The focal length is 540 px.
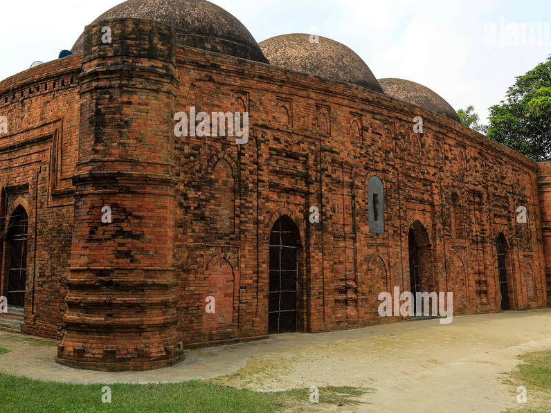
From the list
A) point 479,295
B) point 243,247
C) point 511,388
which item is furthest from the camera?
point 479,295

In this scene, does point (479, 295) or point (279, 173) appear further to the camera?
point (479, 295)

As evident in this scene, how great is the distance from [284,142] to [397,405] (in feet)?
21.3

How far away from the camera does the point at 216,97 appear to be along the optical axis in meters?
10.4

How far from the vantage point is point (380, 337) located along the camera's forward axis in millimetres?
11858

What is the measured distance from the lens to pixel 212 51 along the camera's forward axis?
11.0 metres

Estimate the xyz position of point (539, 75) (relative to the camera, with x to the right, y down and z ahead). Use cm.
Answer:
(1217, -614, 2647)

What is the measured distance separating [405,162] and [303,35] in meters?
4.64

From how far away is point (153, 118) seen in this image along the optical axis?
830 cm

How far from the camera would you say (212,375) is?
7427 millimetres

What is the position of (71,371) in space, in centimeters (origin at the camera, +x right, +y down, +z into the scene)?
(-277, 223, 732)

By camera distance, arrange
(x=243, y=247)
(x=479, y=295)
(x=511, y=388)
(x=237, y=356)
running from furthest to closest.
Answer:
(x=479, y=295) → (x=243, y=247) → (x=237, y=356) → (x=511, y=388)

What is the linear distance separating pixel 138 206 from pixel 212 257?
7.76 ft

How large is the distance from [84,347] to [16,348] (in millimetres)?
2167

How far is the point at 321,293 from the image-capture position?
1221 centimetres

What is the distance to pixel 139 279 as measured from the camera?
7892 millimetres

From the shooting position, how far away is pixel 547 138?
25733mm

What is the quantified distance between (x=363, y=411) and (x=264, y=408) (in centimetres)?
103

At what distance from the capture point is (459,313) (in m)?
17.3

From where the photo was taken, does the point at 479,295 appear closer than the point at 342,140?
No

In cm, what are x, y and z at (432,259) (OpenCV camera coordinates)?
(433, 145, 1609)

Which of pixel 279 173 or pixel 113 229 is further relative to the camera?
pixel 279 173

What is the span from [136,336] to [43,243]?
368 centimetres
